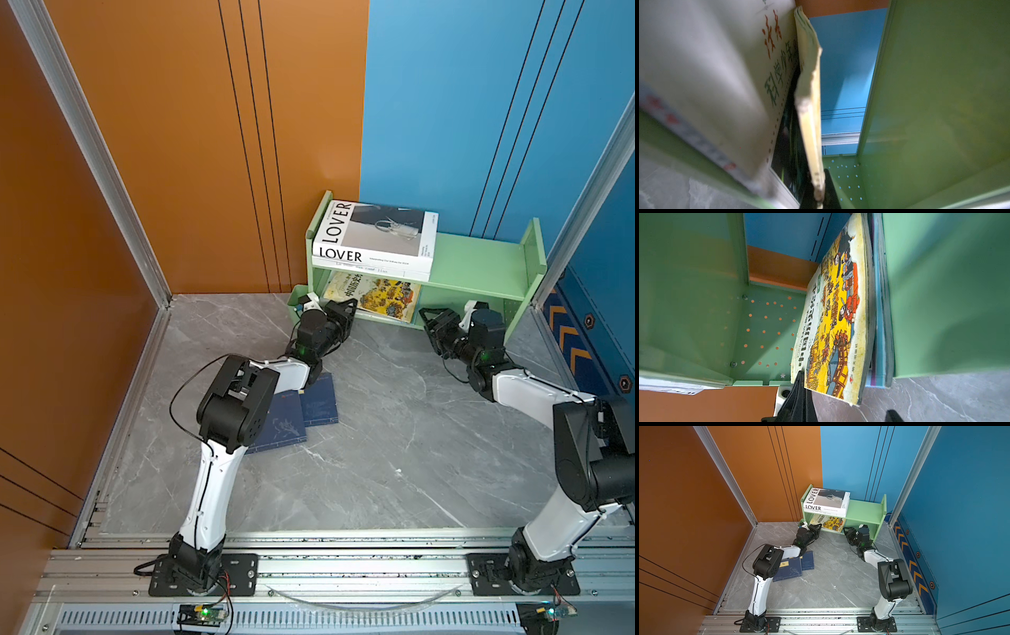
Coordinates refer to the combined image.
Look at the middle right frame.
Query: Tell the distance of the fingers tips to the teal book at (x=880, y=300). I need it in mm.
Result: About 94 mm
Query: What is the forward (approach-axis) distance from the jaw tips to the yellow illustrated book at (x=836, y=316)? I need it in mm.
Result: About 121 mm
